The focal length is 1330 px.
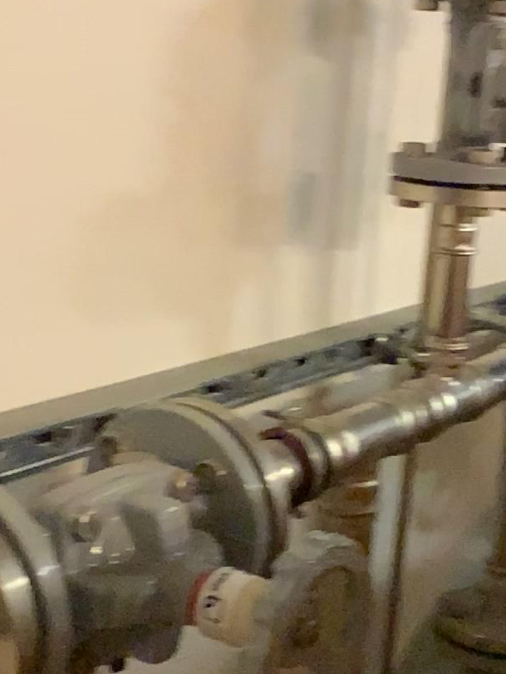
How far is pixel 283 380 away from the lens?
47.7 inches

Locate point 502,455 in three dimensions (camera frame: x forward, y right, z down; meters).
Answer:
(1.81, 0.34, 0.16)

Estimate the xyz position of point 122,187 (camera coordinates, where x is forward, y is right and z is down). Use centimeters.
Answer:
(115, -11, -13)

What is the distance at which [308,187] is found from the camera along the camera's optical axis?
1378 mm

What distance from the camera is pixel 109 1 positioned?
1.10 m

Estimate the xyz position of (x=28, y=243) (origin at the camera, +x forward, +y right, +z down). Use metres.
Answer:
(1.07, -0.18, -0.07)

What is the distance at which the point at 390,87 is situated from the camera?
149 centimetres

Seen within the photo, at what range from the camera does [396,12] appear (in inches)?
58.4

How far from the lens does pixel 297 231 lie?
1.37 metres

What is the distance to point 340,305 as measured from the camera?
147cm

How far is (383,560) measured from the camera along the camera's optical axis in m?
1.44

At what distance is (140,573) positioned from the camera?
83 cm
